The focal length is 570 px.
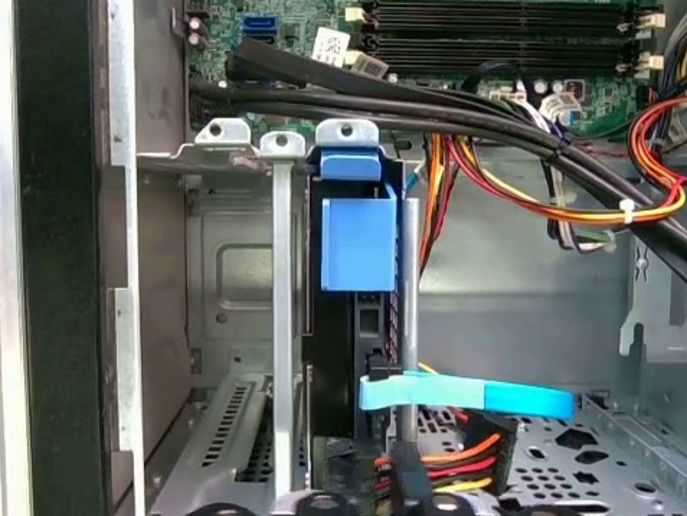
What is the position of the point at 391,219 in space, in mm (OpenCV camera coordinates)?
(13, -11, 160)

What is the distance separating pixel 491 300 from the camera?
1.069 feet

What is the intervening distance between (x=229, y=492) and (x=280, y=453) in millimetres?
40

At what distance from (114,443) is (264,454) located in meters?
0.107

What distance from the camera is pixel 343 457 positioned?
16.8cm

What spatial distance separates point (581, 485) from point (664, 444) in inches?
2.82

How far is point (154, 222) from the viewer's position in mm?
250

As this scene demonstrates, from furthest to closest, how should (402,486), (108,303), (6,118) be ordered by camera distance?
(6,118) > (108,303) > (402,486)

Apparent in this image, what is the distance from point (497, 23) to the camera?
287mm

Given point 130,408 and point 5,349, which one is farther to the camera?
point 5,349

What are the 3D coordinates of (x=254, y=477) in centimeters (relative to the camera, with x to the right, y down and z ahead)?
(-3.5, 8.6, 22.6)

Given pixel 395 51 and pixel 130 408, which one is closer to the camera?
pixel 130 408

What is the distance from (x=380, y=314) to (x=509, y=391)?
42 millimetres

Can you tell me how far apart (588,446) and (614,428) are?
20 mm

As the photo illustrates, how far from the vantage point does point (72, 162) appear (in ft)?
0.457

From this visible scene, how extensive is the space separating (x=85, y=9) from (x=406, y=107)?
0.126 m

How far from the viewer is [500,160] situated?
317 mm

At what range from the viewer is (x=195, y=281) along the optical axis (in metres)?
0.314

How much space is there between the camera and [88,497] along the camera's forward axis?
14.9 cm

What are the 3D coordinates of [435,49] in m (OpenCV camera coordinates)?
(0.047, -0.106, 0.287)

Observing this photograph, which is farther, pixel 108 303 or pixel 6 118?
pixel 6 118

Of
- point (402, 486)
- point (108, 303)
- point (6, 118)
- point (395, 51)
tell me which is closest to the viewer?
point (402, 486)

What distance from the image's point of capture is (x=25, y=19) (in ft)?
0.443
